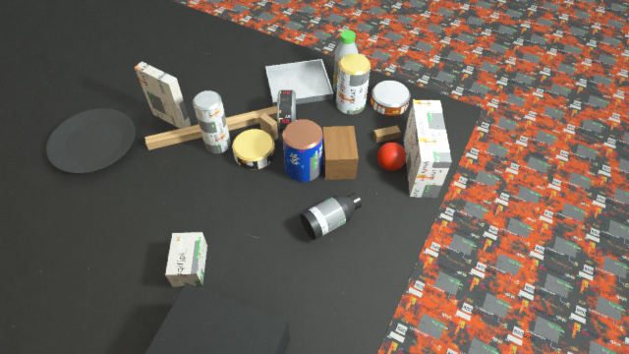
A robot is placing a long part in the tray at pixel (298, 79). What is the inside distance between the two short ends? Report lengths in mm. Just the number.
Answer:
131
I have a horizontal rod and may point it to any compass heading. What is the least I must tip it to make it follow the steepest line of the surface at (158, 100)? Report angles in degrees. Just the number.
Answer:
90
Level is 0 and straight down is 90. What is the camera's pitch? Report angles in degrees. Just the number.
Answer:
54
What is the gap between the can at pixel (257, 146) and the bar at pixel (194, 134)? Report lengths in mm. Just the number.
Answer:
40
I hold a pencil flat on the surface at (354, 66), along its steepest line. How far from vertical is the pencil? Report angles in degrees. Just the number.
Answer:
90
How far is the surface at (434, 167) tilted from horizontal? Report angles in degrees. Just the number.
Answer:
90
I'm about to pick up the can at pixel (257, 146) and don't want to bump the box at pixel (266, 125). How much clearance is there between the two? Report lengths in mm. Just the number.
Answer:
7
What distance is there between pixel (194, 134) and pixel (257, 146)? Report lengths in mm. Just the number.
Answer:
150
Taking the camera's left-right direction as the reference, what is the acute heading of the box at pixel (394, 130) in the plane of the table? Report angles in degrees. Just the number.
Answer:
16
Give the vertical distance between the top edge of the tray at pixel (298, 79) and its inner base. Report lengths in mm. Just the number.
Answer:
14
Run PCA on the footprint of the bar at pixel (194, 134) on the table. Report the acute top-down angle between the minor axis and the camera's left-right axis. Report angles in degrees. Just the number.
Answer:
70
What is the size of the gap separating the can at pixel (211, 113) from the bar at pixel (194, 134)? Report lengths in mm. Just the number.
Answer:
7
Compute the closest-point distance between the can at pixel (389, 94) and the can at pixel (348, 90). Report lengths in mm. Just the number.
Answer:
13
